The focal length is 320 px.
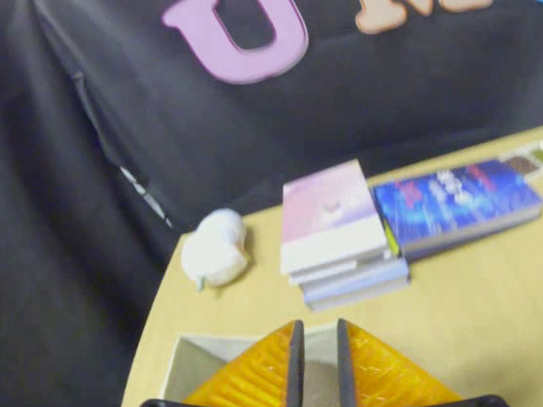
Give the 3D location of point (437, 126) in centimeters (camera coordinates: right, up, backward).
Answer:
(38.8, 21.4, -66.3)

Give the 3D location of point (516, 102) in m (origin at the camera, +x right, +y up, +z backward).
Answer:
(0.582, 0.293, -0.571)

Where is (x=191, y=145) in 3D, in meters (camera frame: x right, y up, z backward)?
(-0.207, 0.169, -0.787)

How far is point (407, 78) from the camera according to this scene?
23.80 inches

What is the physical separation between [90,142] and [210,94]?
337 millimetres

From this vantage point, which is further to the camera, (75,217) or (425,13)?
(75,217)

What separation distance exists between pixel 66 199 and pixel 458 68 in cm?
94.0

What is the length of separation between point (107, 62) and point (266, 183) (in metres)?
0.565

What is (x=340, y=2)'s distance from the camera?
51.7cm

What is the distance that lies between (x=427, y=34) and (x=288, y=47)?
303 millimetres

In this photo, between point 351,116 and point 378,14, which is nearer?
point 378,14

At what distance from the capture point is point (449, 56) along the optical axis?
1.794 ft

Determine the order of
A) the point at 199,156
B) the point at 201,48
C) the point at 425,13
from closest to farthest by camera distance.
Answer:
the point at 425,13
the point at 201,48
the point at 199,156

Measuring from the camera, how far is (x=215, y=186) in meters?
0.861

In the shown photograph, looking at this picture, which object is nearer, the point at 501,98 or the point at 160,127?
the point at 501,98

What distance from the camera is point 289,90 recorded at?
2.201 ft

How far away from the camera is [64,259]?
0.581m

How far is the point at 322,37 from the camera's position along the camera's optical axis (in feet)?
1.895

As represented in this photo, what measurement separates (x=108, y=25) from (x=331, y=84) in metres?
0.582

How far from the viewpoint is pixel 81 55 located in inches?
24.76

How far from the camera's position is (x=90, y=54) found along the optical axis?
0.632m

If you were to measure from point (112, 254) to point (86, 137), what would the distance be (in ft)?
1.107

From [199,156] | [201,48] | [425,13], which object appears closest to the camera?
[425,13]
